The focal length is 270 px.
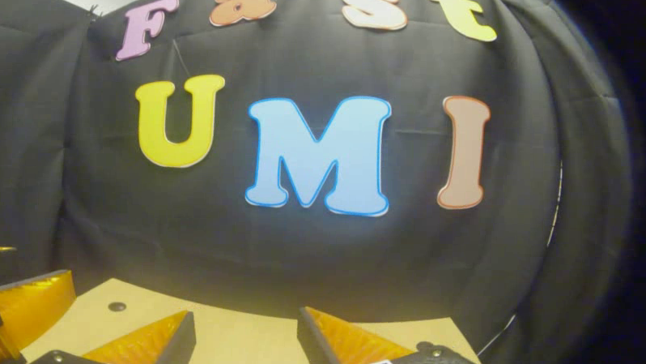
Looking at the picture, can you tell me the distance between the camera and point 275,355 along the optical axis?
1.502 ft

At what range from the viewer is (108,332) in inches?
13.50

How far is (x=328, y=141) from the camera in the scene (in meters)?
0.613

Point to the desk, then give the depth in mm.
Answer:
(245,349), 463 mm

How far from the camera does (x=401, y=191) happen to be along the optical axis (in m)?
0.605

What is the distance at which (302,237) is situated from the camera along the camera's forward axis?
61.7cm

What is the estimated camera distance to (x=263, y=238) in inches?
24.47

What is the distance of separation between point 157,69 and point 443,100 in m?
0.848

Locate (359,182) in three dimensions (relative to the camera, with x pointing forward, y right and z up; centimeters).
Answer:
(60.7, 8.7, 0.0)

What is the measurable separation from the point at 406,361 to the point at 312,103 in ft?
2.047

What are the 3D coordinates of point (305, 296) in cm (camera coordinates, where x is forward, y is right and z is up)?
(62.2, -2.9, -33.5)

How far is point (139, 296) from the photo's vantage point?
21.69 inches

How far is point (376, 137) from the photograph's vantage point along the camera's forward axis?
0.609m

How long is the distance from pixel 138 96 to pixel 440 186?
916mm

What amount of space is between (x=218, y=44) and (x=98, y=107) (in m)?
0.515
